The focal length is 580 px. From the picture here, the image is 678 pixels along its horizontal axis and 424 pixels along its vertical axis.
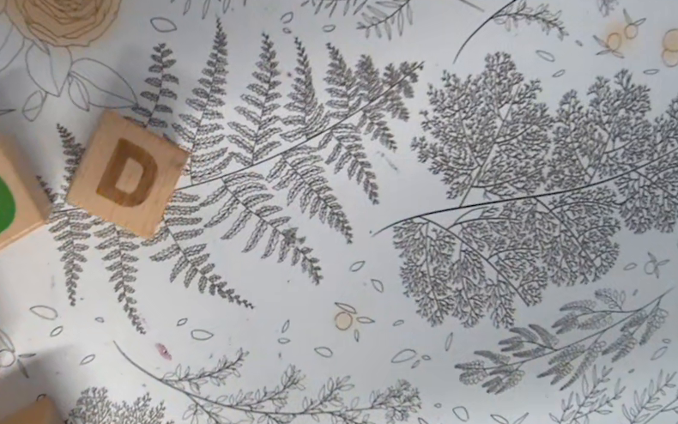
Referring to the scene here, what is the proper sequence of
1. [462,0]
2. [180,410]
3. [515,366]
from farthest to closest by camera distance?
[515,366]
[462,0]
[180,410]

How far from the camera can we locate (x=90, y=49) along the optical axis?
0.188 m

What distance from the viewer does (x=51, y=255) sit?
0.629ft

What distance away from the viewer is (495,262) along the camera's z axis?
10.62 inches

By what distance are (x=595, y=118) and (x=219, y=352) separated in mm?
185

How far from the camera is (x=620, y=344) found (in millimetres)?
304

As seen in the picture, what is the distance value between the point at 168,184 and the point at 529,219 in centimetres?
16.3

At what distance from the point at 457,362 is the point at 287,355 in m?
0.078

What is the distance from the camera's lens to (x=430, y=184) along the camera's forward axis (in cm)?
25.1

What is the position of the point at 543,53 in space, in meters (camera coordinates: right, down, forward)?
(0.080, -0.062, 0.264)

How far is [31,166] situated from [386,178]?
0.450ft

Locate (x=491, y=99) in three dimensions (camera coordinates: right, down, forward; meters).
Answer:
(0.058, -0.043, 0.257)

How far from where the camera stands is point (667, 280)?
30.9 centimetres

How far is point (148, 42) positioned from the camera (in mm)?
196

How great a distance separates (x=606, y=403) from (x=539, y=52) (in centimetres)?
15.6

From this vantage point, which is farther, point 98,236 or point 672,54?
point 672,54

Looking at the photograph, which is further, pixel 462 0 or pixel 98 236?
pixel 462 0

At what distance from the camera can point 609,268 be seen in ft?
0.966

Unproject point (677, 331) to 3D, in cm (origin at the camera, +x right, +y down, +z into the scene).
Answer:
(15.2, 5.2, 31.7)

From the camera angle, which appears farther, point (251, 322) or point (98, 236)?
point (251, 322)

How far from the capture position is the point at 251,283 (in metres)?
0.226

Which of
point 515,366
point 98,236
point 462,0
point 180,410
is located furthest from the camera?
point 515,366

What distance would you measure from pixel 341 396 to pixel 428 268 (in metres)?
0.062
